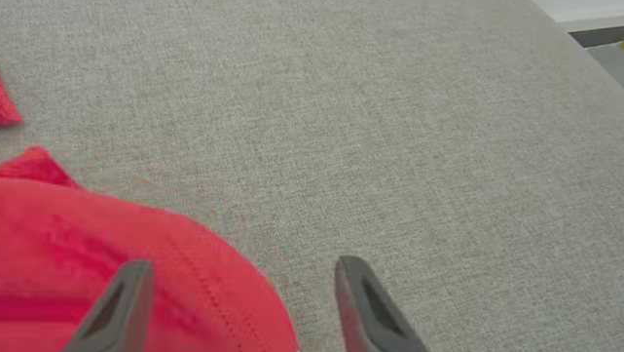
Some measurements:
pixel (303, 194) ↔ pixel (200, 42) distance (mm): 106
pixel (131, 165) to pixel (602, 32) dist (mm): 930
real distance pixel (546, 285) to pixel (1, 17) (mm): 288
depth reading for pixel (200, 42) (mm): 251
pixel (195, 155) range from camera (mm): 202
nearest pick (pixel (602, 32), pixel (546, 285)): pixel (546, 285)
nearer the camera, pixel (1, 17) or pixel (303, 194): pixel (303, 194)
